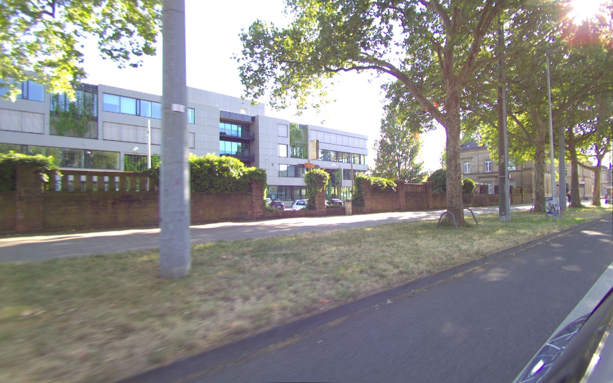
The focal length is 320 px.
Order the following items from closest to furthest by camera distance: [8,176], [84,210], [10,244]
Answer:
[10,244] → [8,176] → [84,210]

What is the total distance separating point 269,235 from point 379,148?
41650 millimetres

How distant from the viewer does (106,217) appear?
12.6 m

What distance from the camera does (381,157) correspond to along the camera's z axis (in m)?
49.1

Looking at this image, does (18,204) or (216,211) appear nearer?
(18,204)

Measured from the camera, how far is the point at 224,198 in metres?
16.0

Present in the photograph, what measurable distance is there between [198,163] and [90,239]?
6.19 meters

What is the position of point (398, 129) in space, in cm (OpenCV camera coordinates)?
(1421, -835, 4697)

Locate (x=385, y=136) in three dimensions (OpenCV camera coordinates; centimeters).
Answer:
(1303, -769, 4968)

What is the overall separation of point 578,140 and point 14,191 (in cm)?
4290

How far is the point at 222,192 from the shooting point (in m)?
15.9

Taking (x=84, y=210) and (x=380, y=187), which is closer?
(x=84, y=210)

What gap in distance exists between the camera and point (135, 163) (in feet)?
146

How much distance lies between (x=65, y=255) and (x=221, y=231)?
5109 millimetres

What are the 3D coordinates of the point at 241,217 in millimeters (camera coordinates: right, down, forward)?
(-3164, 1498, 16529)

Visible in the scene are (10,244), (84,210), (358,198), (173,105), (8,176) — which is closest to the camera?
(173,105)

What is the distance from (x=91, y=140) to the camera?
41.1 meters

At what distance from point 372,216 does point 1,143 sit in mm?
41943

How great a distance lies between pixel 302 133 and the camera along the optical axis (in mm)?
64904

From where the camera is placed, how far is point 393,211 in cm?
2500

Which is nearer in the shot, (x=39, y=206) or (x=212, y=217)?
(x=39, y=206)

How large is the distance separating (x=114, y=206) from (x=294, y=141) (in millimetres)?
51898

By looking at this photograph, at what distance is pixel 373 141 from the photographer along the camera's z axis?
50.1 meters
